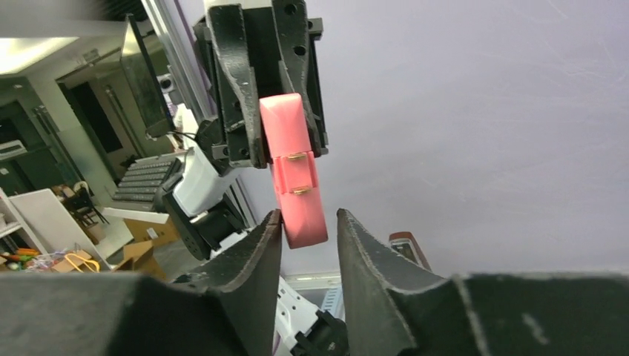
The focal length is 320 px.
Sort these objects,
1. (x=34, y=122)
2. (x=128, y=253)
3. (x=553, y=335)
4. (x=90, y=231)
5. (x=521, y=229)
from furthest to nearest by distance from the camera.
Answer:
(x=34, y=122), (x=90, y=231), (x=128, y=253), (x=521, y=229), (x=553, y=335)

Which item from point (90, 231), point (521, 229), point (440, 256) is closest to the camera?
point (521, 229)

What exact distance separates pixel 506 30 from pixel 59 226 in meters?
3.67

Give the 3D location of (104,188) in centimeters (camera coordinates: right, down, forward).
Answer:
(-325.0, 14.8, 494.9)

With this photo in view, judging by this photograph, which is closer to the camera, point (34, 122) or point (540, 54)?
point (540, 54)

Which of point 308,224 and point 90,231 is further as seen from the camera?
point 90,231

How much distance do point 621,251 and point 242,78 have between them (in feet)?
2.56

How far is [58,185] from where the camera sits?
463.0cm

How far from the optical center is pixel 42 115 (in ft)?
15.15

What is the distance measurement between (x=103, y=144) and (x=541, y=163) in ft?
18.18

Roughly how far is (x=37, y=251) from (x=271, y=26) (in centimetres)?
369.7

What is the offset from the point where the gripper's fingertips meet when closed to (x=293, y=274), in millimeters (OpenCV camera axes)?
(-53, 246, 732)

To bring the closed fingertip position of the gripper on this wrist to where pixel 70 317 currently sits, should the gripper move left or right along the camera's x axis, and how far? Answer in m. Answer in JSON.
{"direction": "left", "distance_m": 0.023}

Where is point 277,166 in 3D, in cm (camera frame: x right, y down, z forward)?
(-1.4, -0.5, 12.7)

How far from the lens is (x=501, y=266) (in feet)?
2.25

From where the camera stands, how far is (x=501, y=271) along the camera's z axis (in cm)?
69.3

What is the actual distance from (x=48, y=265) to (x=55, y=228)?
44.6cm

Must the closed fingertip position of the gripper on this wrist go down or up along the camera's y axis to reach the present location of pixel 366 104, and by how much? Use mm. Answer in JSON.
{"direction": "up", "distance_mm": 166}

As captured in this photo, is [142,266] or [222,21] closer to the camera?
[222,21]

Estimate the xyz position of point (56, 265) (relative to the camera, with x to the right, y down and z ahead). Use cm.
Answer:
(-209.1, 70.5, 258.1)

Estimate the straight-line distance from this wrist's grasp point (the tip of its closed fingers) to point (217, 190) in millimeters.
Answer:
328

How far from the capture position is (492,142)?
1.950ft

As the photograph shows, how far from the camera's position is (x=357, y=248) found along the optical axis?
96 mm

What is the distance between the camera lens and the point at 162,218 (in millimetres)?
701

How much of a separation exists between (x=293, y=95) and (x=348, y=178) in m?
0.59

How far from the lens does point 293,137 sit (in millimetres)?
127

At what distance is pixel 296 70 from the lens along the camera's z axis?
17.5 centimetres
